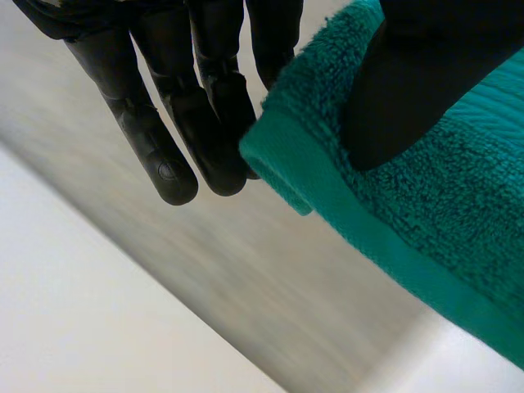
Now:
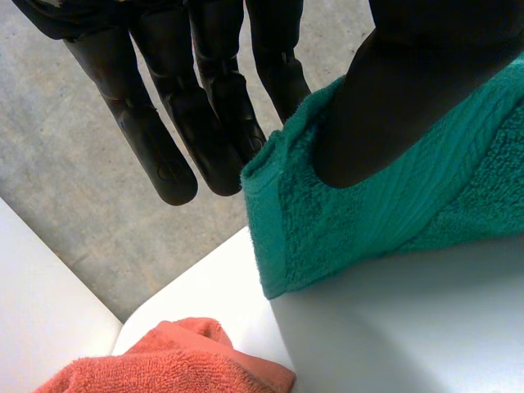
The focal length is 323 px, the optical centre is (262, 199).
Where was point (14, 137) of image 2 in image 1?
[211, 265]
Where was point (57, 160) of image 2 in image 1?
[252, 277]
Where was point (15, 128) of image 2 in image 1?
[211, 256]
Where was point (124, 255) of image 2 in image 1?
[337, 367]
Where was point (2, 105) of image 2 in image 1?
[197, 236]
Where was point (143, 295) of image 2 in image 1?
out of view
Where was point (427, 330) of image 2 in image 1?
out of view
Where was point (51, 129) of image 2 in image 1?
[242, 248]
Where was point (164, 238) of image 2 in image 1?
[377, 342]
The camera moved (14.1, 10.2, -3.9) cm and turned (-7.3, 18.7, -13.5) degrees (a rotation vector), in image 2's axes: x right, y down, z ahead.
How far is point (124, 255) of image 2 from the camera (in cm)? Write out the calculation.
Match in image 1: (337, 367)
Lens distortion: small
With the camera's turn undone = (337, 367) rotated by (7.3, -18.7, 13.5) degrees = (196, 317)
Shift in x = 196 − 124 = 72 px
Pixels from centre = 196 − 262 = -66 px
Depth = (focal length × move right − pixels from centre × move ahead) ÷ shift = (323 × 14.1 − (-66) × (-3.9)) ÷ 72 = (4554.3 − 257.4) ÷ 72 = 4296.9 ÷ 72 = 59.7 cm
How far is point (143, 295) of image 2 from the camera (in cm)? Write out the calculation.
Match in image 1: out of view, so can't triangulate
Estimated depth ≈ 60.8 cm
